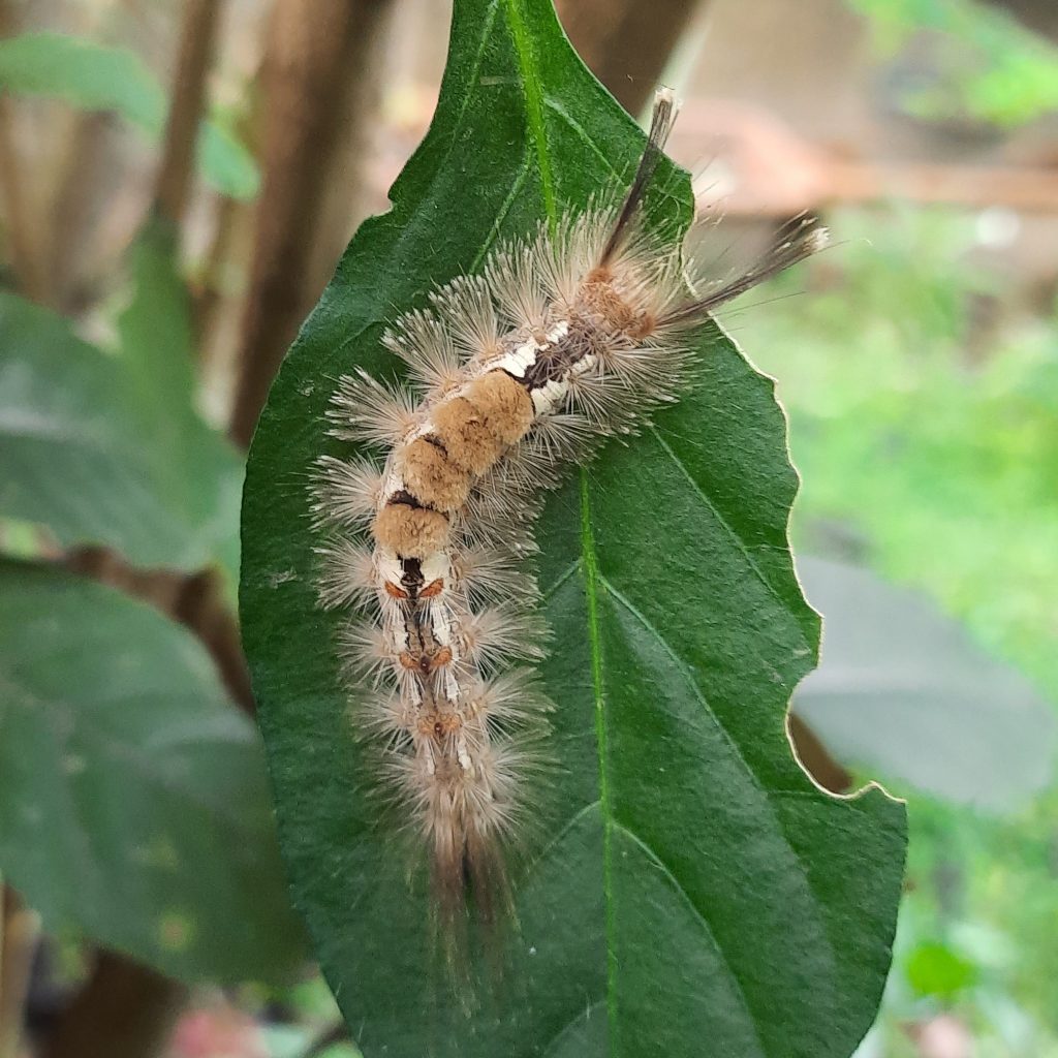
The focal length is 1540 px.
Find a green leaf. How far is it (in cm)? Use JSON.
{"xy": [938, 970], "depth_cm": 42.8}
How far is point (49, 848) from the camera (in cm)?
32.7
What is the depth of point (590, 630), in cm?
28.3
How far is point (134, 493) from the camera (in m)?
0.368
